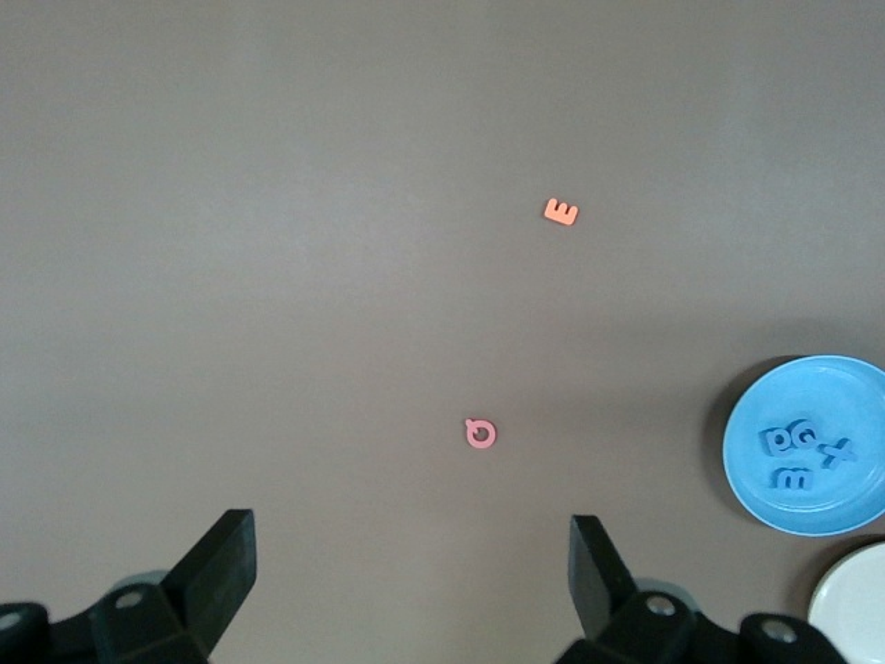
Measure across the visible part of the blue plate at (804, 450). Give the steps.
Physical size ≈ 19.4 cm
Edges: (804, 358), (804, 534)
Apparent size = 534 - 358 = 176 px
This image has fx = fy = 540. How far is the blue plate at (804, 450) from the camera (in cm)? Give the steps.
Depth = focal length × physical size / apparent size = 540 × 19.4 / 176 = 59.5 cm
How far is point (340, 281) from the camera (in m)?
0.604
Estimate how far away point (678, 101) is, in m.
0.554
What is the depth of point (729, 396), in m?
0.588
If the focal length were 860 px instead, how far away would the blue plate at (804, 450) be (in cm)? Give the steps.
Depth = focal length × physical size / apparent size = 860 × 19.4 / 176 = 94.8 cm
